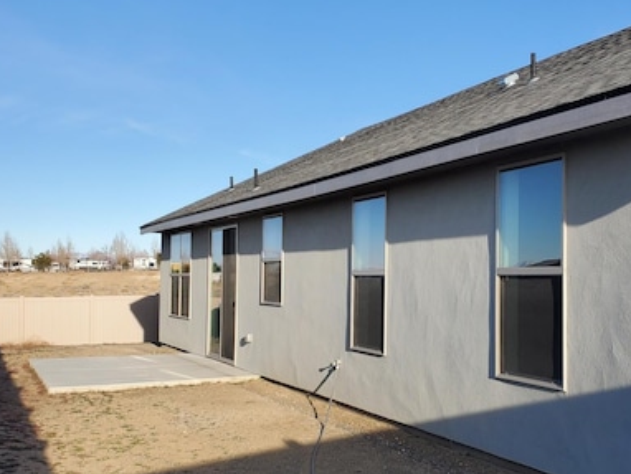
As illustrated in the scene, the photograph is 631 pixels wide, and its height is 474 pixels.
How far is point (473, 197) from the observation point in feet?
20.6

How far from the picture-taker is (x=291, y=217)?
10.5 metres

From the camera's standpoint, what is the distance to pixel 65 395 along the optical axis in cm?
1040

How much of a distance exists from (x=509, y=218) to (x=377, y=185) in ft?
8.05

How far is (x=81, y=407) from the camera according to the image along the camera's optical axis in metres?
9.41

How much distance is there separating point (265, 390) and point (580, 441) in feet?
21.6

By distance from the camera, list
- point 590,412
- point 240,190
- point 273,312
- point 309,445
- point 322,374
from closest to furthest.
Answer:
point 590,412
point 309,445
point 322,374
point 273,312
point 240,190

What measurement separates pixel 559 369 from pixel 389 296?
286 cm

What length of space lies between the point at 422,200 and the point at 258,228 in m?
5.19

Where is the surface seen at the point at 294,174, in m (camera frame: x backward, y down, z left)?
(-11.42, -1.12, 0.34)

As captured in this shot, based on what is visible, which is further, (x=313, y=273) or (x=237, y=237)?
(x=237, y=237)

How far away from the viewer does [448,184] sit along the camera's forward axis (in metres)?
6.69

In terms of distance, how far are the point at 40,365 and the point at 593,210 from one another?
12228 millimetres

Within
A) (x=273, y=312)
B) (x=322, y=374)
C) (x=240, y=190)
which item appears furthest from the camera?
(x=240, y=190)

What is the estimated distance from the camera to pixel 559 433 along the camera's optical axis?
498cm

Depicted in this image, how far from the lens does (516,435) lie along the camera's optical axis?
5448mm

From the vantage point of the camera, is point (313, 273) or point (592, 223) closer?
point (592, 223)

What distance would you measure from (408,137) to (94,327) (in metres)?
14.4

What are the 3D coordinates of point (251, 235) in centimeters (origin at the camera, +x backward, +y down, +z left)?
(-1209, -3, 118)

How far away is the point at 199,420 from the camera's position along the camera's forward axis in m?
8.34

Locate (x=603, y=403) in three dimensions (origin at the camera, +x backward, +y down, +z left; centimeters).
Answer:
(-457, 128, -222)

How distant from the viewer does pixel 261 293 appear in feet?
37.9

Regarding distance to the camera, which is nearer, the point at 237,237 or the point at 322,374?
the point at 322,374
